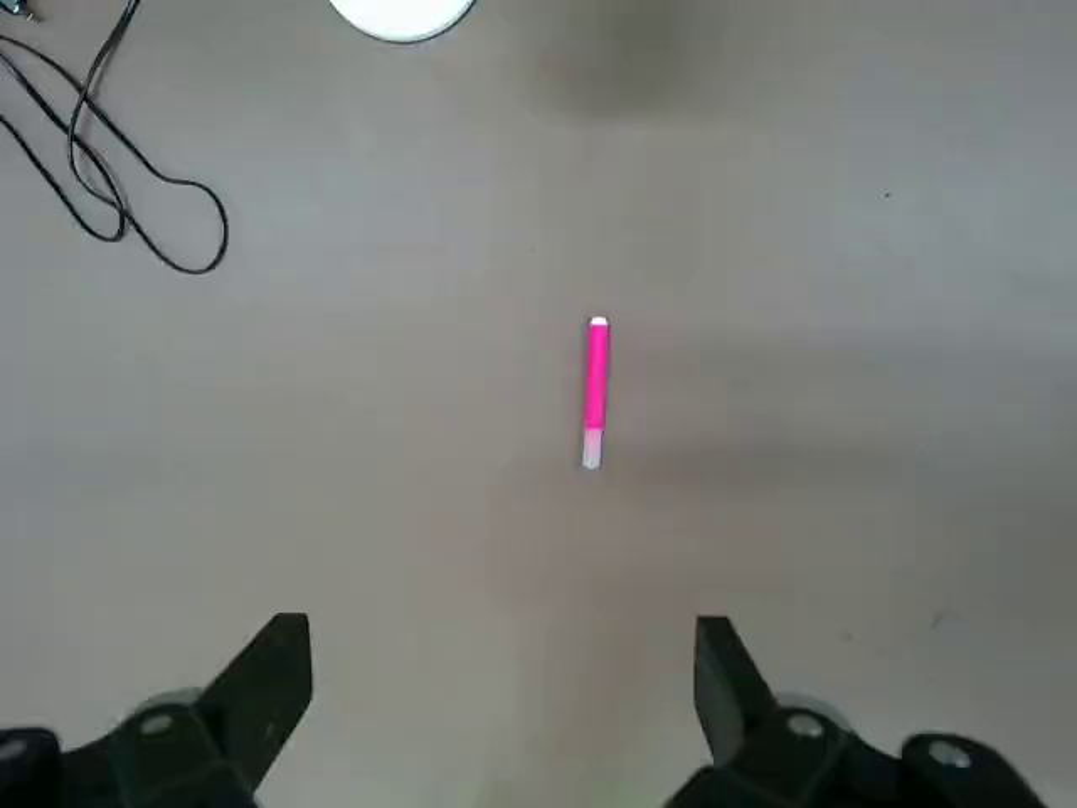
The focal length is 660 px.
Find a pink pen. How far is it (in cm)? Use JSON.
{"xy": [598, 389], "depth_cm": 57.5}
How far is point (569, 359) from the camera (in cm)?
57.8
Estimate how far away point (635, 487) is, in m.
0.600
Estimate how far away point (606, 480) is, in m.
0.599
